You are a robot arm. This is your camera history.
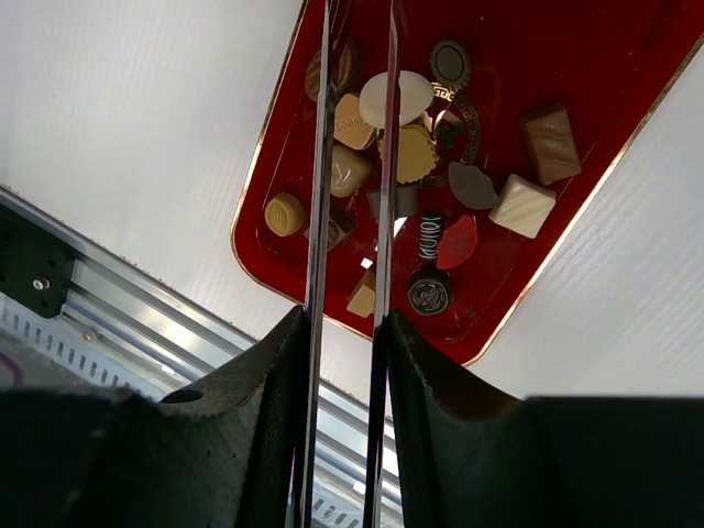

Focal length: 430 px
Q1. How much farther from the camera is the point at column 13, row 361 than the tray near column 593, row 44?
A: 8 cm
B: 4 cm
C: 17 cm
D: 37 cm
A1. C

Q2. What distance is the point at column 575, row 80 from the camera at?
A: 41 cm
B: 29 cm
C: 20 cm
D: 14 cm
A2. C

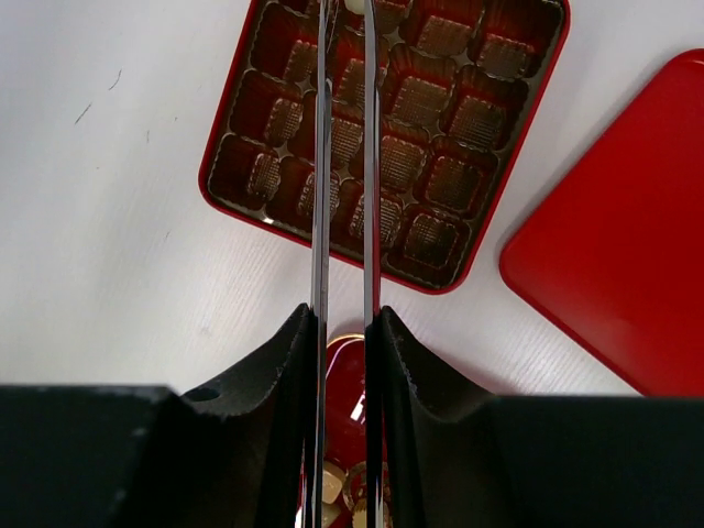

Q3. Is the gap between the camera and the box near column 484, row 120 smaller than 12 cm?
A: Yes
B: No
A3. B

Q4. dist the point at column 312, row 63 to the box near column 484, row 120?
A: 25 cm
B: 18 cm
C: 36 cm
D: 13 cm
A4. D

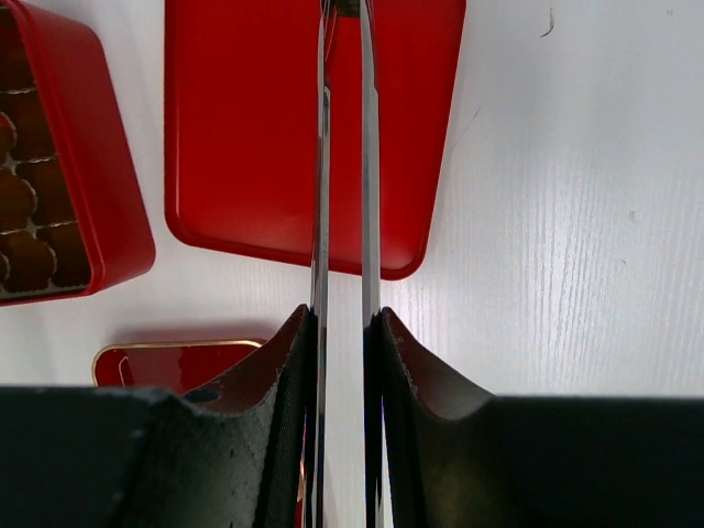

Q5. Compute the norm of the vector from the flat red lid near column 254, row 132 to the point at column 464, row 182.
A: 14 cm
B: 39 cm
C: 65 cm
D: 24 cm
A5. A

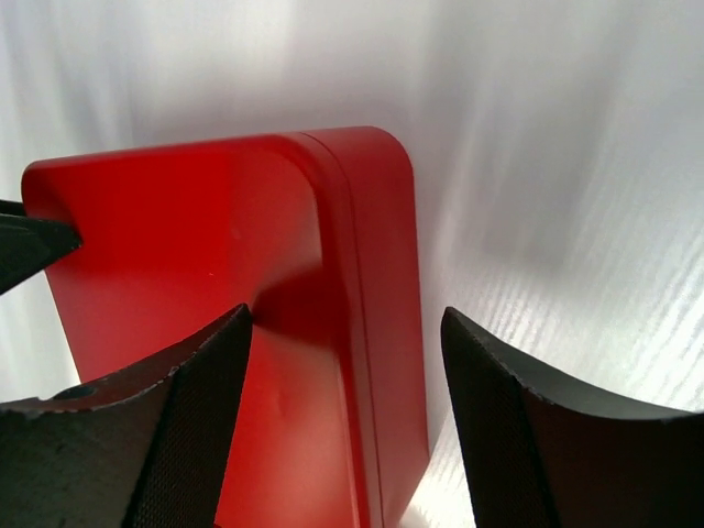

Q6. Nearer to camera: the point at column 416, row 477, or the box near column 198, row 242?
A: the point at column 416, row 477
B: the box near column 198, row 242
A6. B

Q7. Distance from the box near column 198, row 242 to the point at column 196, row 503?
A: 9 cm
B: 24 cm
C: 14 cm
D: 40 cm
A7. A

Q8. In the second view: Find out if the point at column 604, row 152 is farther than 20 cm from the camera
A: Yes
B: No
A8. A

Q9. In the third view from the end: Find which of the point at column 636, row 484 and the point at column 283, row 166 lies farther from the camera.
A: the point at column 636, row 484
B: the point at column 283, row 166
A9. B

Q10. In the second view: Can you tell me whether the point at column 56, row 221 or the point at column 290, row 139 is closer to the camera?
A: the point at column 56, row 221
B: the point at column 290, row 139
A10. B

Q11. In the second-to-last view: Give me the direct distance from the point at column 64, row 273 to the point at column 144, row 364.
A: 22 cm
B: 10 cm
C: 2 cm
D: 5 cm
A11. B

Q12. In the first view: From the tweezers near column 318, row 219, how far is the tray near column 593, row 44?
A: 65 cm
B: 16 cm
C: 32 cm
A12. B

